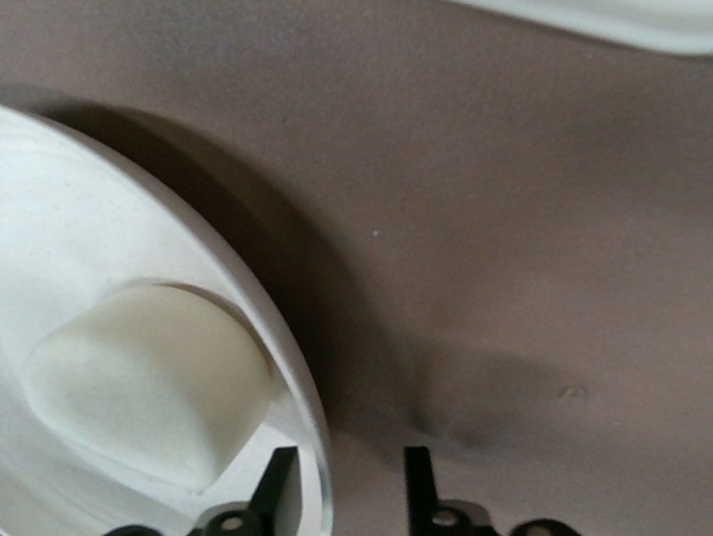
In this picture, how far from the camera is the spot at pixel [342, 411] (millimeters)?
169

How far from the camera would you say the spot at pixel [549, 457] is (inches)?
5.8

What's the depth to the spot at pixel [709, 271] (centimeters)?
11.1

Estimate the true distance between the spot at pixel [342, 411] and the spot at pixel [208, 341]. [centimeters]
4.7

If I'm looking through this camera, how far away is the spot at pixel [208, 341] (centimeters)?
15.4

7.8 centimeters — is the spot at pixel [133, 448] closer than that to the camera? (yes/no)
no

